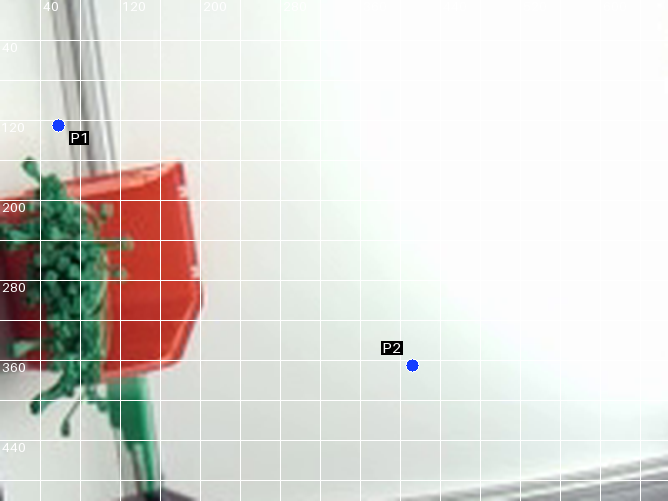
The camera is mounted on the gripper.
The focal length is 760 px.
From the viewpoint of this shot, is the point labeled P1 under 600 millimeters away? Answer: no
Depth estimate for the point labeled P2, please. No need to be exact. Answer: approx. 859 millimeters
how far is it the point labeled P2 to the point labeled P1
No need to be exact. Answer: approx. 470 millimeters
